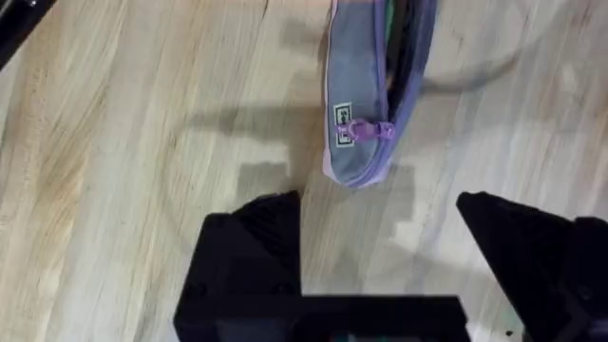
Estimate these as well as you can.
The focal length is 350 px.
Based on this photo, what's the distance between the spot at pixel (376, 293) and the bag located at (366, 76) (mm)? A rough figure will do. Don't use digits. two hundred forty-seven millimetres
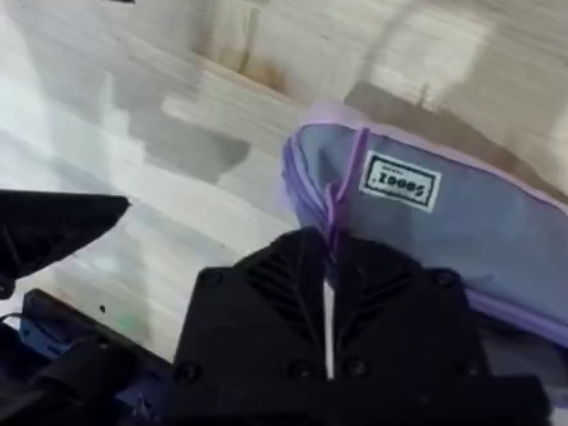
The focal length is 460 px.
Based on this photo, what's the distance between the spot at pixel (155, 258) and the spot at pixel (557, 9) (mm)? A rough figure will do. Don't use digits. three hundred fifty-eight millimetres
